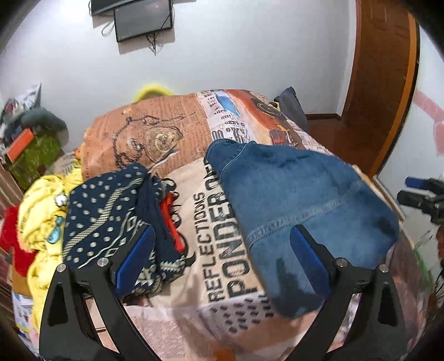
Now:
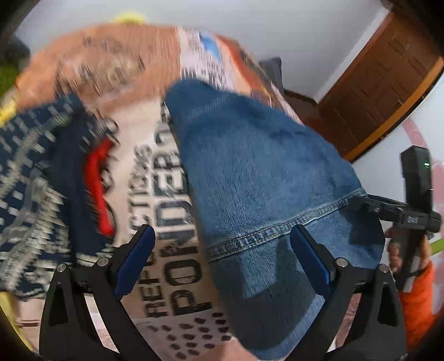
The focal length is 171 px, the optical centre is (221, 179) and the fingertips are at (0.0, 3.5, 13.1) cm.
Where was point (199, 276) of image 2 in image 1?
[247, 270]
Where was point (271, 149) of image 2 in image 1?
[278, 174]
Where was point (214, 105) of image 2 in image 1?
[239, 156]
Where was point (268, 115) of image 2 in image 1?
[275, 153]
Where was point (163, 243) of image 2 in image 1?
[220, 250]
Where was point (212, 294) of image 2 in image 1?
[257, 280]
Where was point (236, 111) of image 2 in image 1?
[253, 156]
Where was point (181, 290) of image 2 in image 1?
[234, 280]
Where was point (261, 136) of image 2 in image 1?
[273, 168]
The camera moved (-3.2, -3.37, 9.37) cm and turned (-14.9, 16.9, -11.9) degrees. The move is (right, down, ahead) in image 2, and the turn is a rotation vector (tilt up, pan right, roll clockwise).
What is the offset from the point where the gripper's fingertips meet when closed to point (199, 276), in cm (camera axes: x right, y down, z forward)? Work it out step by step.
Match in image 1: (247, 270)
Lens distortion: noticeable, but triangulation still works here
Corrected for the turn = (247, 270) rotated by (14.9, -16.9, 11.9) degrees = (183, 218)
Shift in y = 218 - 276 = -58 px
Pixels from centre = 218 - 179 = 39 px
Depth = (focal length · move down - pixels from centre · move ahead) / shift = (171 · (-3.37) - 39 · 9.37) / (-58) = (-576.27 - 365.43) / (-58) = -941.7 / (-58) = 16.2 cm
Right of the camera ≈ -2.5 cm
Down from the camera ≈ 10.5 cm
From the fingertips = (right, down, depth) - fingertips = (-2.5, 10.5, 16.2) - (0.0, 3.5, 13.1) = (-2.5, 7.0, 3.1) cm
Between the fingers? no
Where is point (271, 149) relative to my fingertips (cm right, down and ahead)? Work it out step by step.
Match in image 1: (278, 174)
Lens distortion: small
Corrected for the turn = (278, 174) rotated by (14.9, -16.9, 11.9) degrees = (231, 136)
Shift in x = 231 - 271 = -40 px
Pixels from centre = 231 - 221 = 10 px
Depth = (focal length · move right - pixels from centre · move ahead) / shift = (171 · (-3.2) - 10 · 9.37) / (-40) = (-547.2 - 93.7) / (-40) = -640.9 / (-40) = 16.0 cm
Right of the camera ≈ 4.8 cm
Down from the camera ≈ -2.9 cm
From the fingertips = (right, down, depth) - fingertips = (4.8, -2.9, 16.0) - (0.0, 3.5, 13.1) = (4.8, -6.4, 2.9) cm
Between the fingers? no
